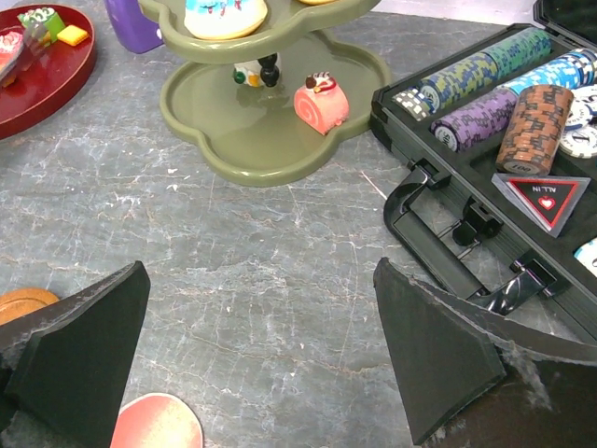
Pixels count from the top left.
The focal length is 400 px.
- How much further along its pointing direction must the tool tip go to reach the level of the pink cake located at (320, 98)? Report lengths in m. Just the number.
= 0.285
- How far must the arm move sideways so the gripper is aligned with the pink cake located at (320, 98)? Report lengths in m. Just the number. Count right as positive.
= 0.059
